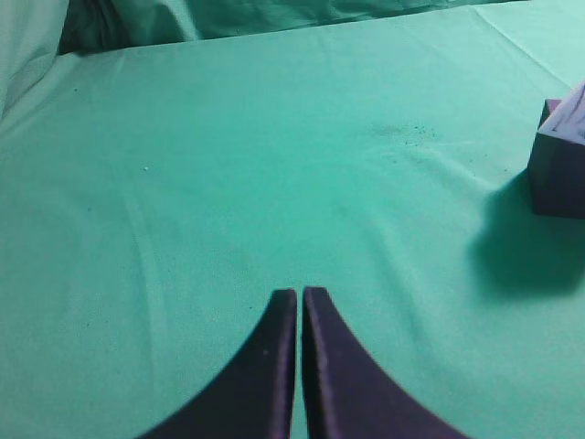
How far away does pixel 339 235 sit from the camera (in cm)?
32.5

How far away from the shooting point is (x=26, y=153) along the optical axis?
457 mm

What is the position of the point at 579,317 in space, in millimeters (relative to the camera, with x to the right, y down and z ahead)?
(162, 64, 255)

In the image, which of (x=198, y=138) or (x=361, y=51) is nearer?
(x=198, y=138)

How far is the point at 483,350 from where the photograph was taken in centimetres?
24.6

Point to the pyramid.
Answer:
[576,109]

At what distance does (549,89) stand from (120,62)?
52.4 cm

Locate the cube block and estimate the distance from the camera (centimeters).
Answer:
[558, 178], 30.1 centimeters

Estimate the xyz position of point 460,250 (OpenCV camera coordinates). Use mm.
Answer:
(113, 31, 304)

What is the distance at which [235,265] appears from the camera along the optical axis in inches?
12.32

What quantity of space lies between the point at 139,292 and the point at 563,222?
0.294 meters

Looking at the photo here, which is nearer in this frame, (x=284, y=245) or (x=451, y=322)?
(x=451, y=322)

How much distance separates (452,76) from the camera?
0.494m

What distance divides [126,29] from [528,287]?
24.37 inches

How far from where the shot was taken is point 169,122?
482 mm

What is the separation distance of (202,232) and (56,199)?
0.148 meters

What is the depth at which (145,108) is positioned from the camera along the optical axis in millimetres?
509

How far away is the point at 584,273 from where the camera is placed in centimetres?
27.9

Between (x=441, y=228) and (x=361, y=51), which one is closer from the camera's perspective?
(x=441, y=228)
